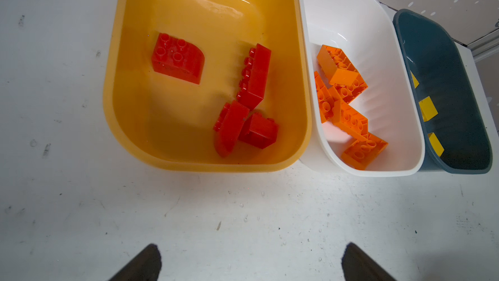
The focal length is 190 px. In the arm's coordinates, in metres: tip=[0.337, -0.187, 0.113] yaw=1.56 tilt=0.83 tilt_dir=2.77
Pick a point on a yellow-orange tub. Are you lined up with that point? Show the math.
Yellow-orange tub: at (209, 167)
Where the gripper would land if lowered straight down: (211, 229)
Error right in the image ≈ -0.015 m
Error up in the image ≈ 0.046 m
Image right, in the arm's axes = (cos(yaw), sin(yaw)) = (cos(1.56), sin(1.56)) = (0.011, 1.000)
Image up, in the arm's axes = (-sin(yaw), cos(yaw)) = (-1.000, 0.011)
Move = error right × image right + error up × image up = -0.015 × (0.011, 1.000) + 0.046 × (-1.000, 0.011) = (-0.046, -0.014) m
Target = tip + move = (0.337, -0.187) + (-0.046, -0.014) = (0.291, -0.201) m
Distance to move = √((-0.046)² + (-0.014)²) = 0.048 m
Lined up (within 0.02 m)? 0.048 ≥ 0.02, so no
